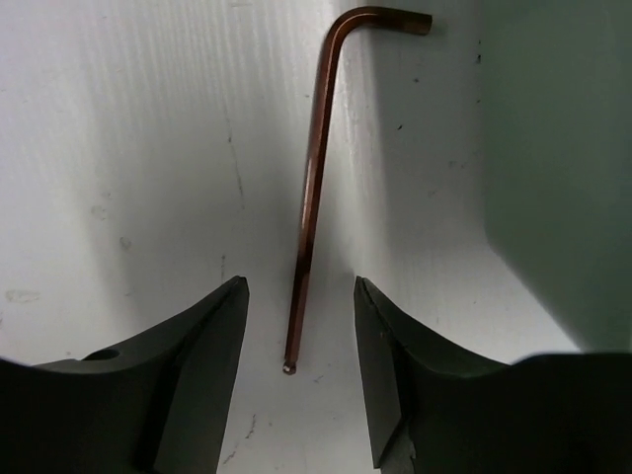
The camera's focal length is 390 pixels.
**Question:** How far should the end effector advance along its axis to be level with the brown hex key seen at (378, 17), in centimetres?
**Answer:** ~5.7 centimetres

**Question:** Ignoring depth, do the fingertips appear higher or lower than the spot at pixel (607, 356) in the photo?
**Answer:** higher

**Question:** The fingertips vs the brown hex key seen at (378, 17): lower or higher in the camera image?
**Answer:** lower

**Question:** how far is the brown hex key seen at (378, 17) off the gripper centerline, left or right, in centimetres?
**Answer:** 2.7 centimetres to the right

